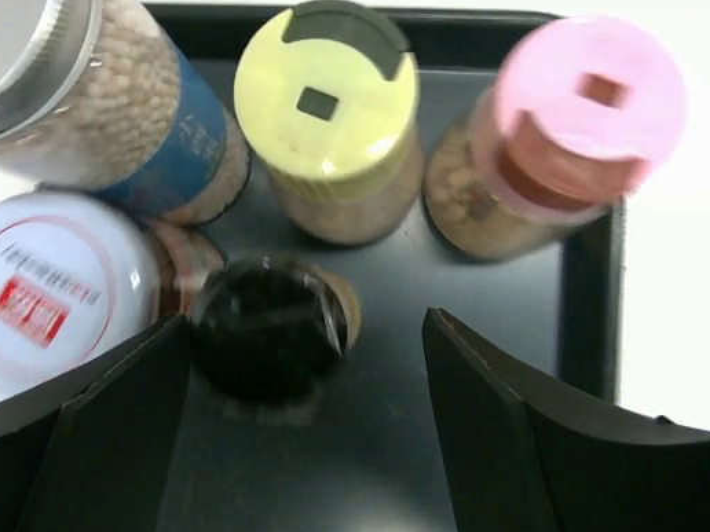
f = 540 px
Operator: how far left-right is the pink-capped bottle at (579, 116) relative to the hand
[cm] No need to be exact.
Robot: right 7 cm
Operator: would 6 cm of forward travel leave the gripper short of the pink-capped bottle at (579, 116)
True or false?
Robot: false
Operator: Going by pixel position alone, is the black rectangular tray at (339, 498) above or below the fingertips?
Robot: below
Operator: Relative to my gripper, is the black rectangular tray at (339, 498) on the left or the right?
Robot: right
